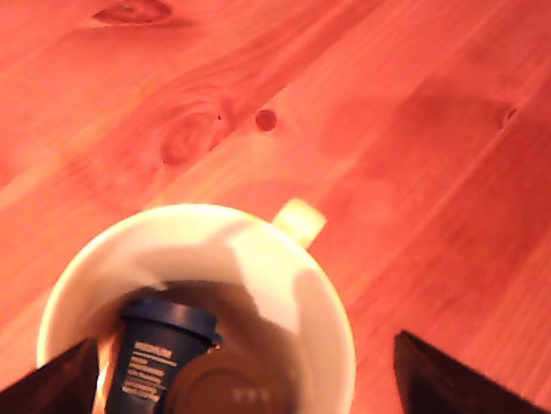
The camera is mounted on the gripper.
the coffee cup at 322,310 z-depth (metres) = 0.170
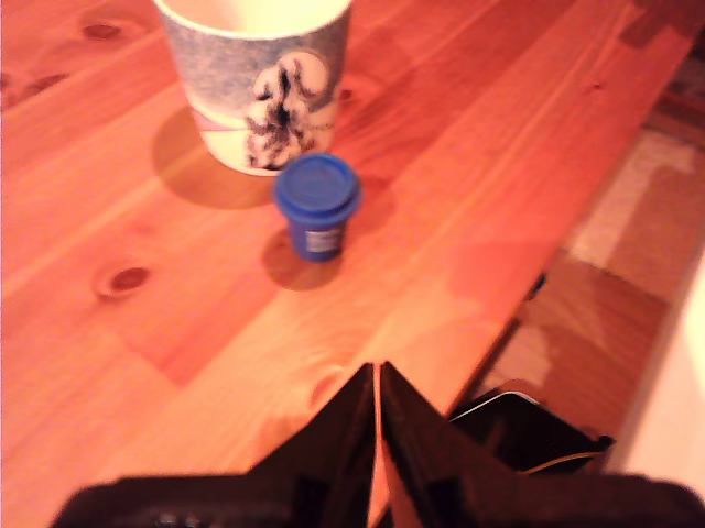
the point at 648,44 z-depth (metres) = 0.348
